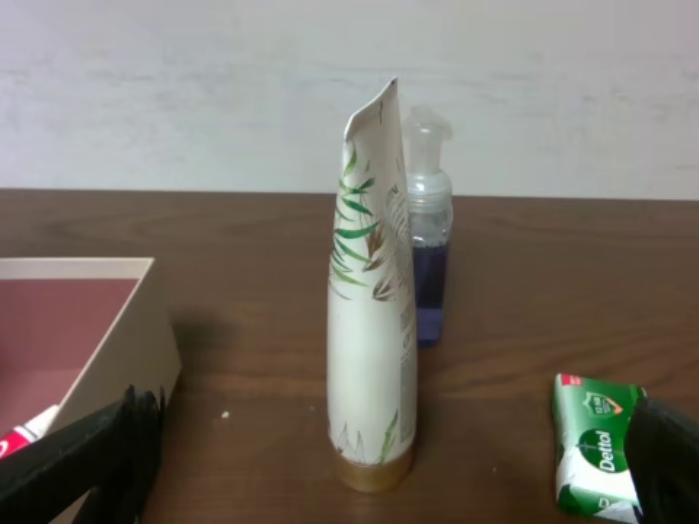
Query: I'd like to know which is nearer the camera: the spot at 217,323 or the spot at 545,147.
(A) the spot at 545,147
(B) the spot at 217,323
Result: (B)
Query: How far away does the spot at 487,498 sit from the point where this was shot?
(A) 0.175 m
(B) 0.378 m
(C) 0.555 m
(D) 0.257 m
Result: (D)
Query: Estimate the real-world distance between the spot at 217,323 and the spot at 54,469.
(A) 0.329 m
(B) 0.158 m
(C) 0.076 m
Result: (A)
